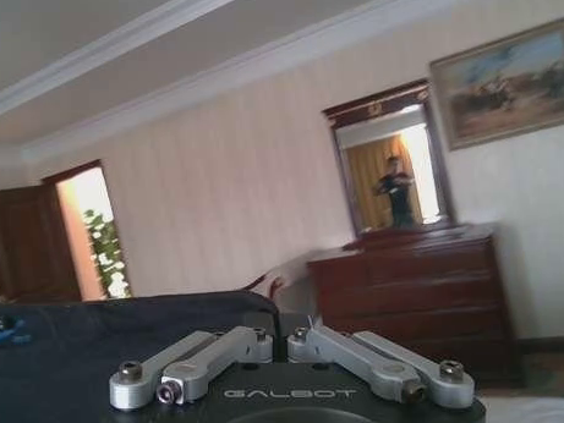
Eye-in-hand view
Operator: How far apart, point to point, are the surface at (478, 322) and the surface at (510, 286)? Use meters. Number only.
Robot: 0.51
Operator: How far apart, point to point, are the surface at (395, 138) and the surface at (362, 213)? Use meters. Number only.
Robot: 0.57
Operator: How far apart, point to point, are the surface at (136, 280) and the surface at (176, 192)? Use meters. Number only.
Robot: 1.03
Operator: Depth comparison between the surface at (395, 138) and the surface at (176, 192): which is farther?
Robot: surface at (176, 192)
